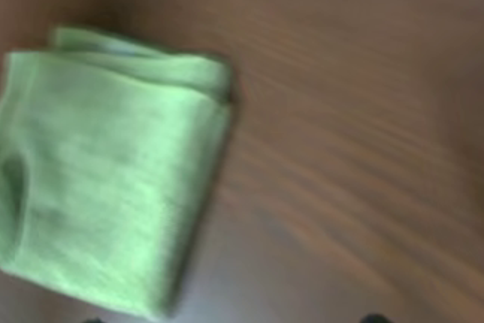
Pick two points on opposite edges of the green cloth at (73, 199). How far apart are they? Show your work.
True span ≈ 17.2 cm
Opposite edges: (45, 286), (126, 40)
Span in pixels = √((126 − 45)² + (286 − 40)²) = 259 px
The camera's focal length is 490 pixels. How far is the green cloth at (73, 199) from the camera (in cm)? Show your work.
Distance = focal length × true span / span in pixels = 490 × 17.2 / 259 = 32.5 cm
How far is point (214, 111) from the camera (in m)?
0.309
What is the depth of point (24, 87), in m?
0.340
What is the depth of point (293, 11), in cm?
32.6
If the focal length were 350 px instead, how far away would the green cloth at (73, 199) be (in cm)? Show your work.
Distance = focal length × true span / span in pixels = 350 × 17.2 / 259 = 23.2 cm
